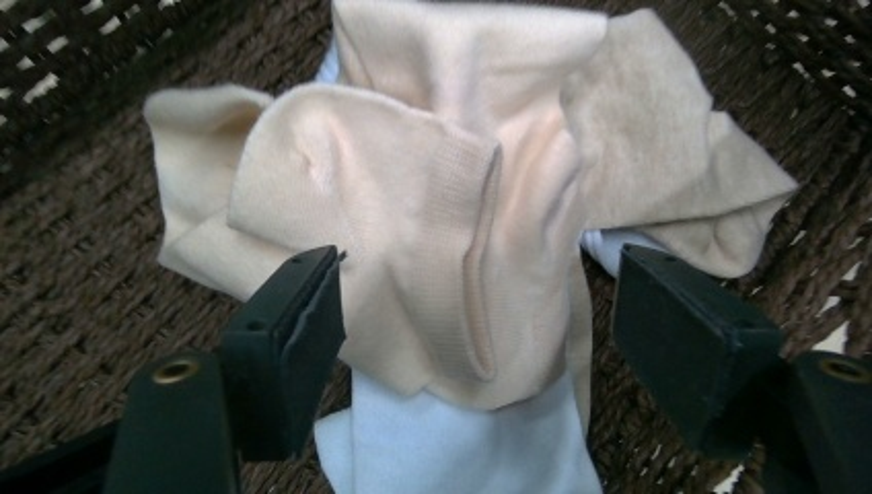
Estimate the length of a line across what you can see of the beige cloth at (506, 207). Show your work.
True size ≈ 23.3 cm
Opposite edges: (161, 193), (770, 219)
Size in pixels = √((770 - 161)² + (219 - 193)²) = 610 px
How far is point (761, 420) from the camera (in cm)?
6.7
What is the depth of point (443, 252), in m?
0.14
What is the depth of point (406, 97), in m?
0.13
